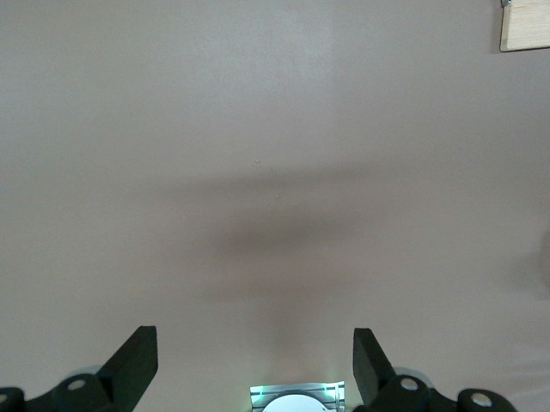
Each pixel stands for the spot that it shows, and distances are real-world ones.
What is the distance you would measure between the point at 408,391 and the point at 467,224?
1.877ft

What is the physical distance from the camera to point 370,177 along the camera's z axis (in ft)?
1.837

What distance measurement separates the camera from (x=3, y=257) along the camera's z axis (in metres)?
0.598

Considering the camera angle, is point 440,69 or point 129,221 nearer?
point 440,69

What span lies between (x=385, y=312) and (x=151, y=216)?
1.543 feet

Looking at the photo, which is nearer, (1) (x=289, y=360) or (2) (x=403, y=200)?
(2) (x=403, y=200)

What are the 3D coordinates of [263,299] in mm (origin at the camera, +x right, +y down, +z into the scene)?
(-27, 171, 631)

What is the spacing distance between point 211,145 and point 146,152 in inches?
4.25

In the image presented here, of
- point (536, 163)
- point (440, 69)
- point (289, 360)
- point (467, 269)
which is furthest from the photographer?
point (289, 360)

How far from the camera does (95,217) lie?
0.576 metres

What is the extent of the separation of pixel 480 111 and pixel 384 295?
1.178 feet

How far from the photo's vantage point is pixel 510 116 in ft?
1.744

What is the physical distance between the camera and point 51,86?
509mm

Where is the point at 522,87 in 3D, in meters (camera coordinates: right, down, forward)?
(0.384, -0.191, 0.518)

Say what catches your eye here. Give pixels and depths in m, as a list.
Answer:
- board (523, 26): 0.493 m

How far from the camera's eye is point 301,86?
20.21 inches

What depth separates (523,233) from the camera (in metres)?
0.594

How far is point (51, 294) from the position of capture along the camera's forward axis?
2.043 ft
